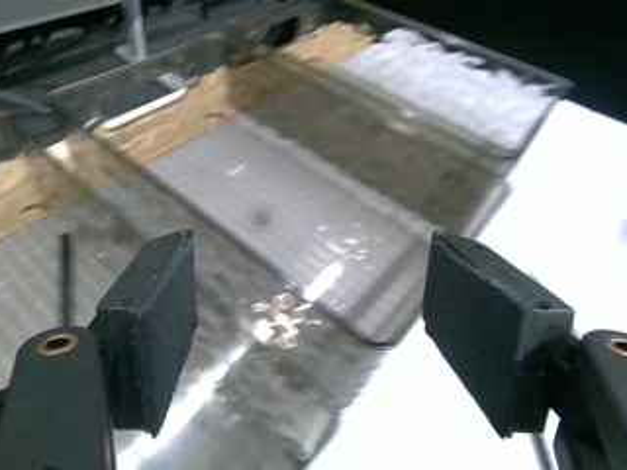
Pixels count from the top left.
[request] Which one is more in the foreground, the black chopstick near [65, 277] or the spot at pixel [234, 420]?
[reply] the spot at pixel [234, 420]
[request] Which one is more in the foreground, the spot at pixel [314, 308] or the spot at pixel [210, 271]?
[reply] the spot at pixel [314, 308]
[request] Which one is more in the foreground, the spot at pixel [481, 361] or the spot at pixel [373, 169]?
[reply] the spot at pixel [481, 361]
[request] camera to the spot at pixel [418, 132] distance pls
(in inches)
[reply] 11.4 inches
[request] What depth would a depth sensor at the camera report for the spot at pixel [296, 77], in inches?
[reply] 12.8 inches
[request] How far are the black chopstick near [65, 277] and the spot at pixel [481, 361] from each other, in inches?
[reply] 9.9 inches
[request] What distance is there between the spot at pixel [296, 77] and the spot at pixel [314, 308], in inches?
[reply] 8.2 inches
